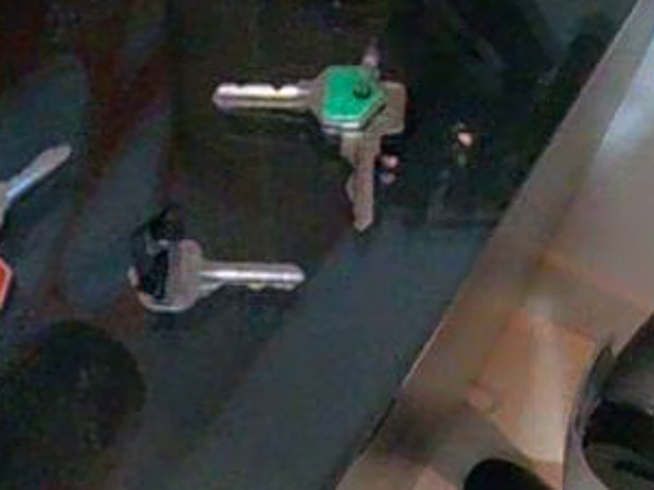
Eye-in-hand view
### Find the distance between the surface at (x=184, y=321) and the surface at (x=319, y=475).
5.8 cm

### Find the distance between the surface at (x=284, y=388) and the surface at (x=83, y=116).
11.2 cm

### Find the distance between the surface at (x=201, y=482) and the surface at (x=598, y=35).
19.4 cm

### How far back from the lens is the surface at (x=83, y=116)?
28.6 cm

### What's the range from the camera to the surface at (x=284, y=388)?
24.6 cm

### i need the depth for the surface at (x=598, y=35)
30.1 cm

